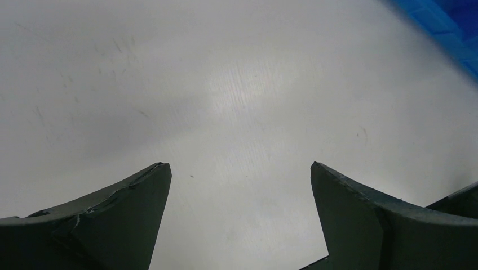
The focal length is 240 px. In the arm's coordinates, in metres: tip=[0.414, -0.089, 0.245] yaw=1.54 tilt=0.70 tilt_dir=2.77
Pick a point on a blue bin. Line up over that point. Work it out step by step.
Blue bin: at (445, 17)
Spot straight below the gripper: (199, 117)
Gap right in the picture ≈ 0.372 m
Gap up in the picture ≈ 0.152 m
Picture right, in the arm's axes = (cos(yaw), sin(yaw)) = (cos(1.54), sin(1.54)) = (0.031, 1.000)
Picture up, in the arm's axes = (-sin(yaw), cos(yaw)) = (-1.000, 0.031)
Move = gap right * picture right + gap up * picture up = 0.372 * (0.031, 1.000) + 0.152 * (-1.000, 0.031) = (-0.140, 0.377) m
New position = tip + move = (0.414, -0.089) + (-0.140, 0.377) = (0.274, 0.288) m
Distance to move = sqrt((-0.140)^2 + 0.377^2) = 0.402 m
Already lined up (within 0.02 m)? 0.402 >= 0.02, so no
